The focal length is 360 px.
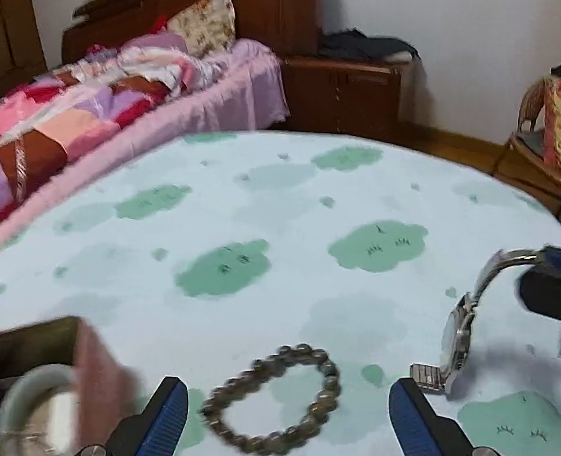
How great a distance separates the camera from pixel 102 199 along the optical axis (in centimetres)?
32.0

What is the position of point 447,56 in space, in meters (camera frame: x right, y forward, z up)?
(0.778, 1.450, 0.861)

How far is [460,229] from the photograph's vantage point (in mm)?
239

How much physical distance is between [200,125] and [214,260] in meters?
0.981

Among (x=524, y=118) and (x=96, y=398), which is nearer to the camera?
(x=96, y=398)

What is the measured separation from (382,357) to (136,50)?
1534 millimetres

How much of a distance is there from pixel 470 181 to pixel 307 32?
146.4 cm

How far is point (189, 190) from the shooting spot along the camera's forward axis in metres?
0.311

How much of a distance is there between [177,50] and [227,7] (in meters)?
0.355

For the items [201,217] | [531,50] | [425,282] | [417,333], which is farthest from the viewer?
[531,50]

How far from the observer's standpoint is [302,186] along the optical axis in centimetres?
29.9

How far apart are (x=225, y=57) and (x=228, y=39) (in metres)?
0.157

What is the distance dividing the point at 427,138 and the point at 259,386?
72.21 inches

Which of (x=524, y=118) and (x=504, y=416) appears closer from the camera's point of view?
(x=504, y=416)

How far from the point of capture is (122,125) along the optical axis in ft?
3.164

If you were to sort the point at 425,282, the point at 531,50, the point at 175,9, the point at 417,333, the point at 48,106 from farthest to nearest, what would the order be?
the point at 175,9
the point at 531,50
the point at 48,106
the point at 425,282
the point at 417,333

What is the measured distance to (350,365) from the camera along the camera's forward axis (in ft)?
0.557

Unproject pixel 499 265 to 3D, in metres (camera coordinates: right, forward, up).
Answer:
(0.090, 0.128, -0.012)

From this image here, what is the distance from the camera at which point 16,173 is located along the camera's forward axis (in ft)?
2.249

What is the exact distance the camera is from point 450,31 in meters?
1.370

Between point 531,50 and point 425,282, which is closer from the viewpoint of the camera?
point 425,282

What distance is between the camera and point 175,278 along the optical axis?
23.1 cm

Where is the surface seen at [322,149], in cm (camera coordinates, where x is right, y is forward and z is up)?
(4.1, 34.6, 7.8)
